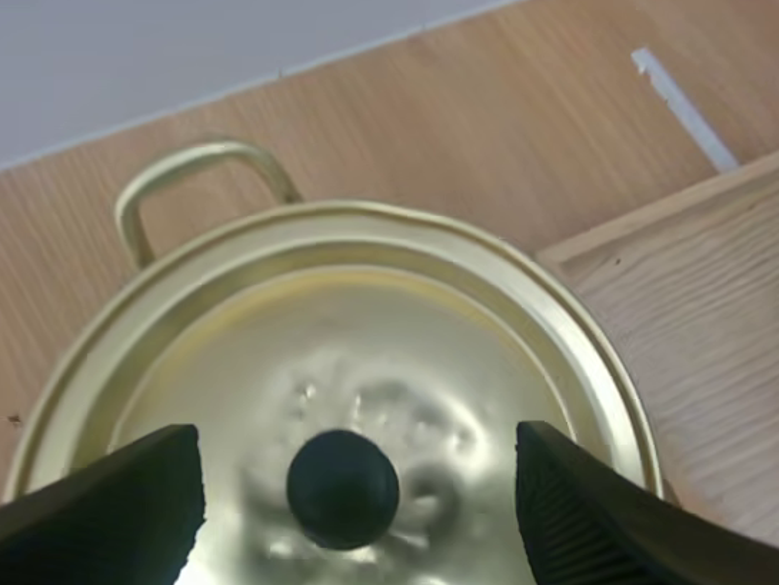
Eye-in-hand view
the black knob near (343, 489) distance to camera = 12cm
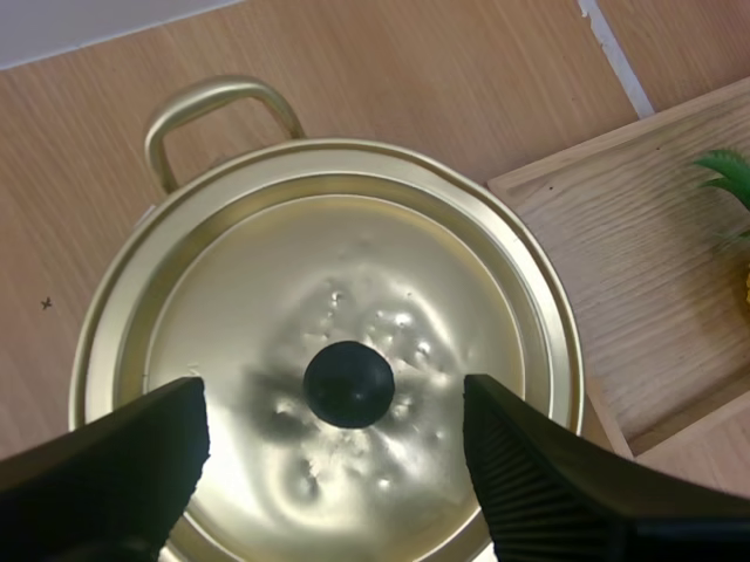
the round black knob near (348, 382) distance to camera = 14cm
